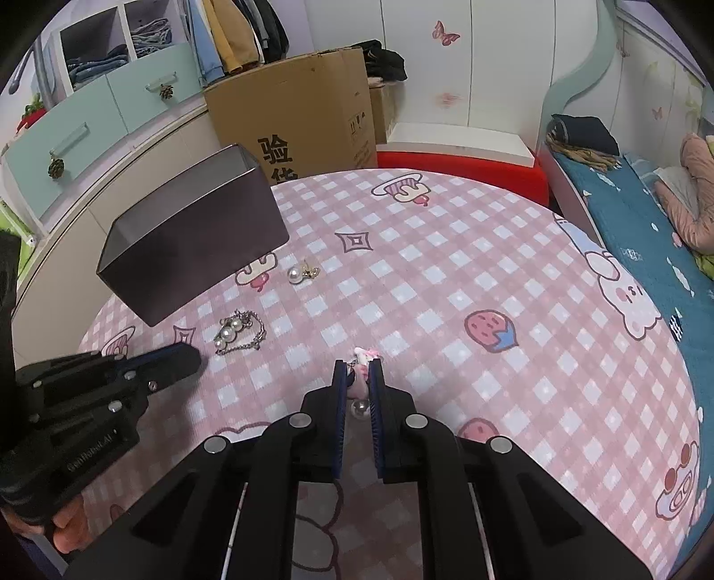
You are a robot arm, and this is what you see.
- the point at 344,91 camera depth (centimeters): 59.7
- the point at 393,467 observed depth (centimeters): 6.6
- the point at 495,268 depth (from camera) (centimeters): 16.6
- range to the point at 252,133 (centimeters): 69.3
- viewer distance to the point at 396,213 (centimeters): 21.2
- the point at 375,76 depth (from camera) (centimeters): 83.3
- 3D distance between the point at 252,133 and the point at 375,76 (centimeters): 56.3
